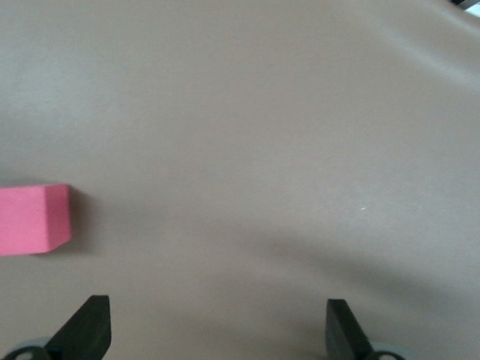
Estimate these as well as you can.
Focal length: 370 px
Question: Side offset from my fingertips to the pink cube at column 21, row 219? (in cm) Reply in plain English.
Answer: Maybe 18.4 centimetres to the left.

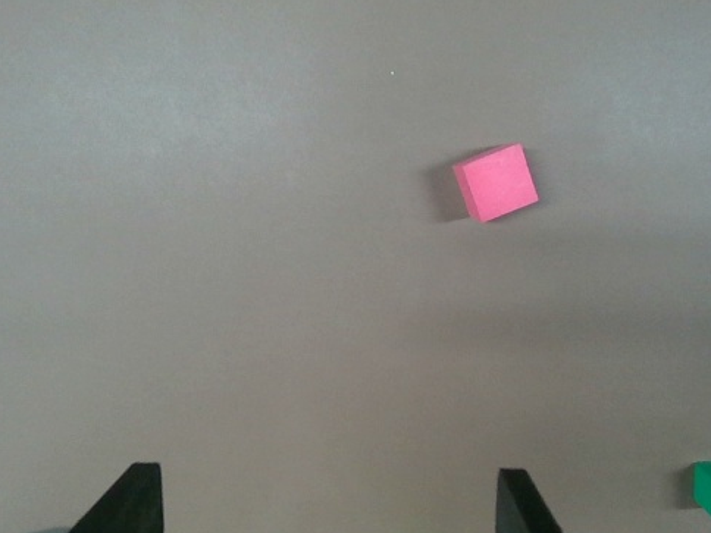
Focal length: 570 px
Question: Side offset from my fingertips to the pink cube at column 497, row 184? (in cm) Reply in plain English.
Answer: Maybe 13.6 centimetres to the right.

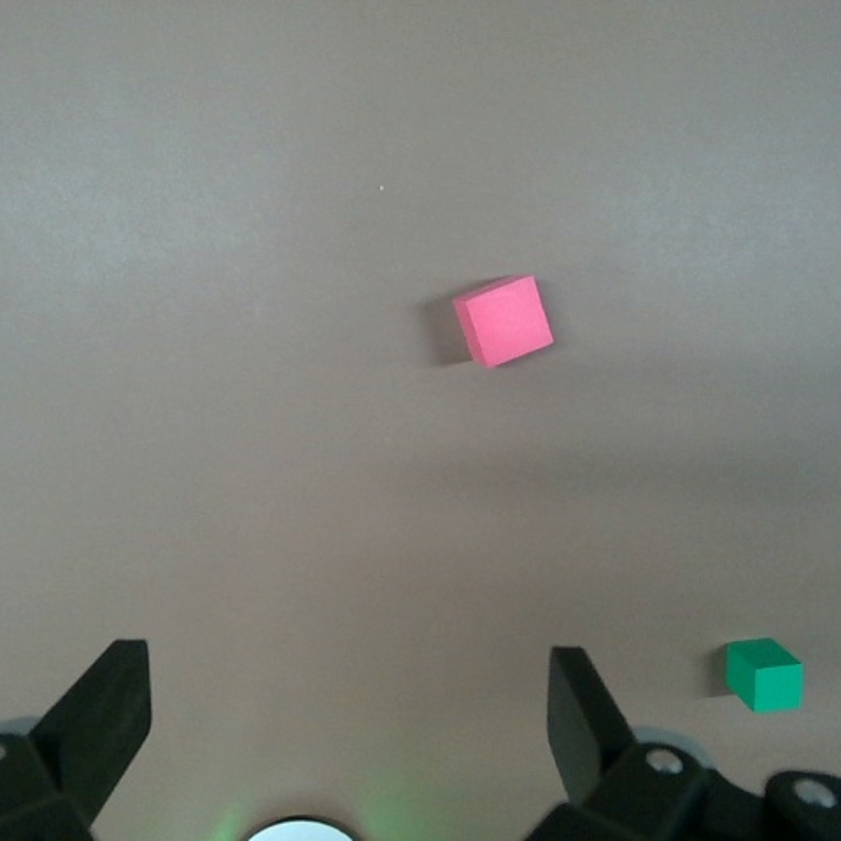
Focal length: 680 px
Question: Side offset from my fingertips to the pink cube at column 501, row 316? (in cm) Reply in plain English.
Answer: Maybe 9.9 centimetres to the right.

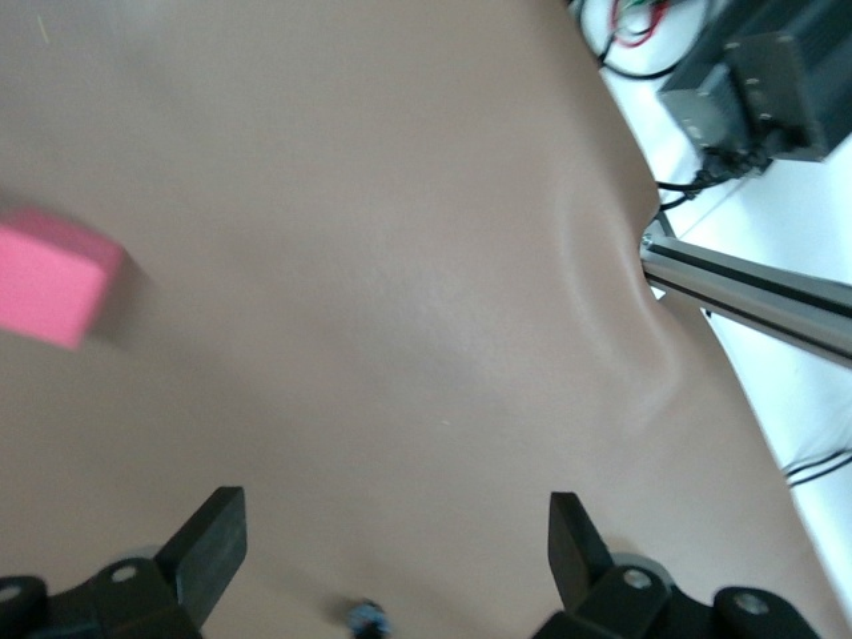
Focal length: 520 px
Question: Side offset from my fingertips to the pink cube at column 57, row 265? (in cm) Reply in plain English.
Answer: Maybe 21.9 centimetres to the left.

